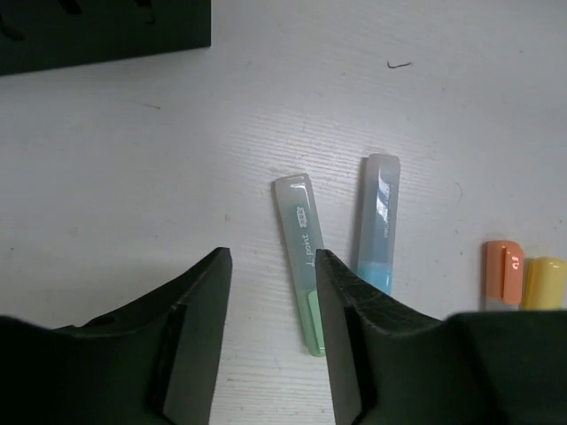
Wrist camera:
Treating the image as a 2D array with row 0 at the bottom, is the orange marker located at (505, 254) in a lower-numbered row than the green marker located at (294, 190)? yes
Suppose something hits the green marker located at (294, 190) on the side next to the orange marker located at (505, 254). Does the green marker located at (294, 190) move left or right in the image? left
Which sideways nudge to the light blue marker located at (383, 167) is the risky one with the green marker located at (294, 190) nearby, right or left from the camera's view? left
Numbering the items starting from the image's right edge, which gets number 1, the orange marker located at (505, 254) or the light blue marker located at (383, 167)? the orange marker
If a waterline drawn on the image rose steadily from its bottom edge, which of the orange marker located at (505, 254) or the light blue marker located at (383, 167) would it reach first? the orange marker
